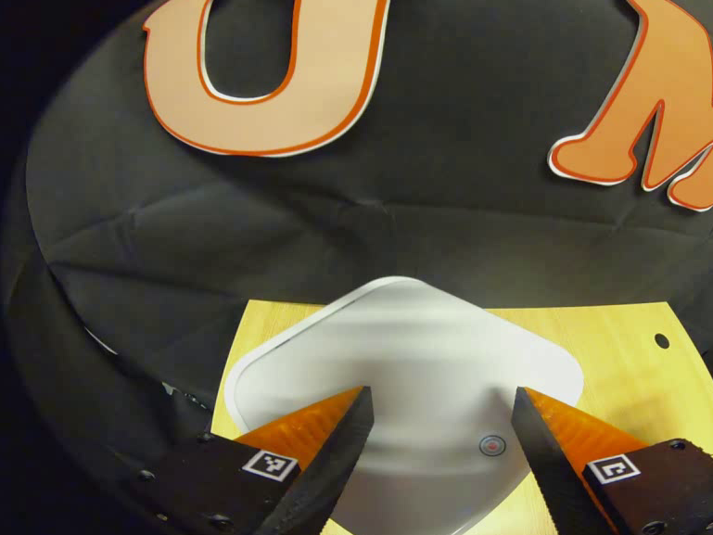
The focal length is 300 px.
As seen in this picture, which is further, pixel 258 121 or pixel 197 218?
pixel 197 218

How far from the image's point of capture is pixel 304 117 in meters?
0.22

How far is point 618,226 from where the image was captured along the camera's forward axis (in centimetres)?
28.8

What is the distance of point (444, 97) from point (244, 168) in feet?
0.68

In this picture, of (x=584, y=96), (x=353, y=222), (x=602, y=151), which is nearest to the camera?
(x=584, y=96)

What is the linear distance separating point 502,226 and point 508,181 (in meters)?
0.08

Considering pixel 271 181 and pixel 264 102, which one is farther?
pixel 271 181

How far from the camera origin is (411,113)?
0.21 meters

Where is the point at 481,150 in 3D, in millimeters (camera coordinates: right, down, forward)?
(108, -124, 235)

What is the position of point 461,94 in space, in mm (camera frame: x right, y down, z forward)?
(72, -160, 190)

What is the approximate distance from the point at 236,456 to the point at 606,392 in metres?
0.69

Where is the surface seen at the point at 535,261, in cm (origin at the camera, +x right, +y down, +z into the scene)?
(26.4, -1.1, 38.4)

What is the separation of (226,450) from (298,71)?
0.26 m

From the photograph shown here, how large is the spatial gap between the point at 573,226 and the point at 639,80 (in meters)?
0.24

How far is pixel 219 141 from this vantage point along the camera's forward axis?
250 millimetres

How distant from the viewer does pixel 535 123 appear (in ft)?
0.65

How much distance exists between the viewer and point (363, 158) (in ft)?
0.85

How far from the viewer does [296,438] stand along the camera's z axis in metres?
0.10

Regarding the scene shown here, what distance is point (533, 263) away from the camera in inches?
15.32

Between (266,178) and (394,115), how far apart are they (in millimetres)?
150

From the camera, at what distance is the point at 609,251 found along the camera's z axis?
1.127 ft

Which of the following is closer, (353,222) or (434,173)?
(434,173)

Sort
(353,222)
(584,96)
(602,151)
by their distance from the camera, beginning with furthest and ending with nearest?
(353,222) > (602,151) > (584,96)
